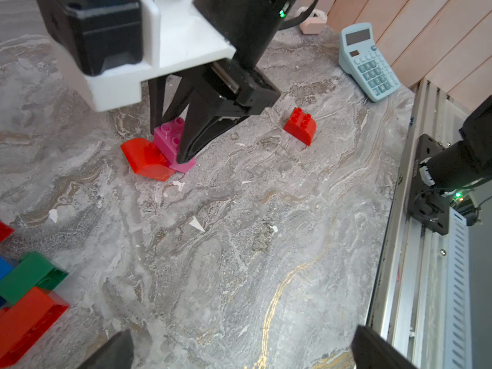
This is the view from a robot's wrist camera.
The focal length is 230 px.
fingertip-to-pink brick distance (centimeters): 17.6
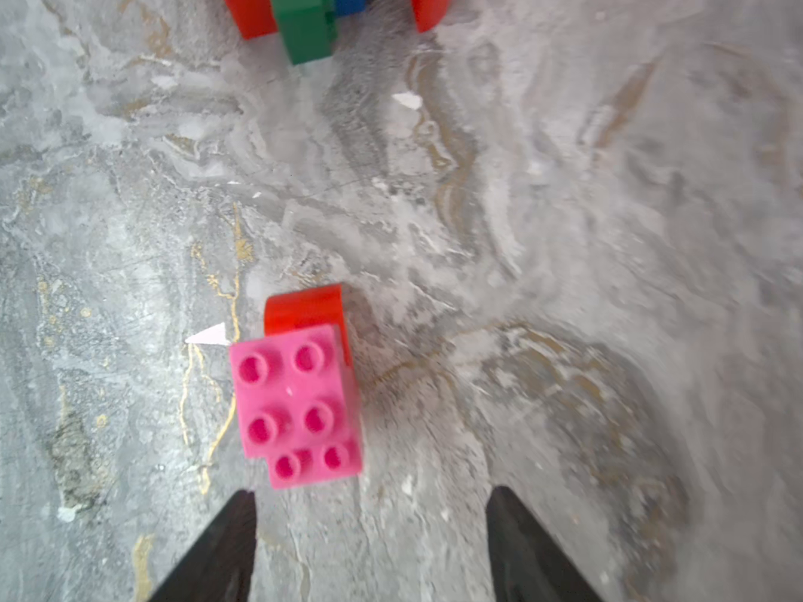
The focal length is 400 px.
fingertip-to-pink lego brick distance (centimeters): 4.0
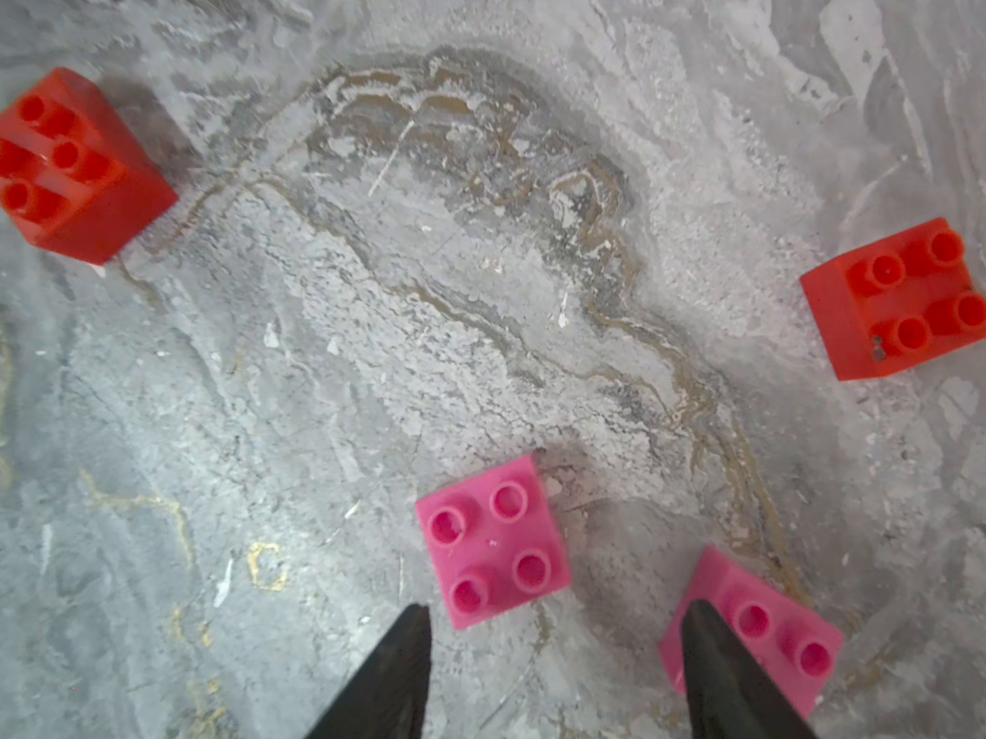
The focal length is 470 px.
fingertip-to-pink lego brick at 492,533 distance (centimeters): 3.3
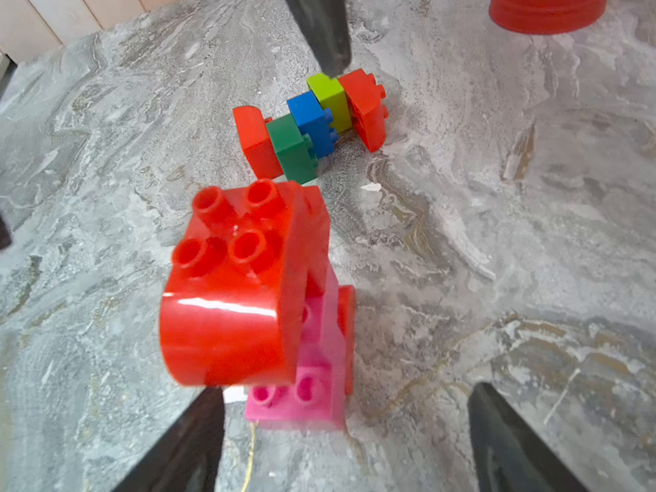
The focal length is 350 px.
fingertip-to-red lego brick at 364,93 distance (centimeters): 18.8
